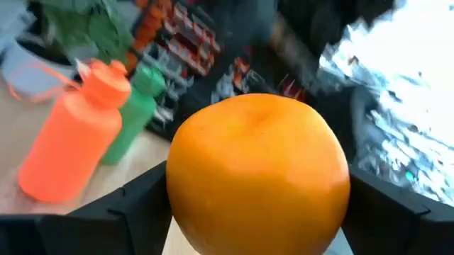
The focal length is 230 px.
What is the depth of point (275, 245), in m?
0.071
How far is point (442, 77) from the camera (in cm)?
167.2
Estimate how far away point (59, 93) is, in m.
0.466
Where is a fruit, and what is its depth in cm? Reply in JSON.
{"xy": [259, 173], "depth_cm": 6.9}
